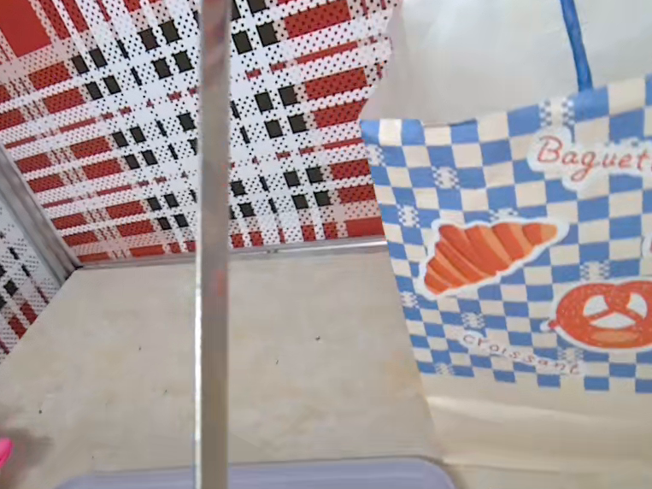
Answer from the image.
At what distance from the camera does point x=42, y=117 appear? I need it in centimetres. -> 76
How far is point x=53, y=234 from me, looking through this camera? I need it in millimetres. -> 891
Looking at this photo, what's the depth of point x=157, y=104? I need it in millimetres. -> 715
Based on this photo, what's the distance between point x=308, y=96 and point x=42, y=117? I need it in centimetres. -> 38
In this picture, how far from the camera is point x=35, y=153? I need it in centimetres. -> 80
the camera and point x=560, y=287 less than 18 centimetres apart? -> No
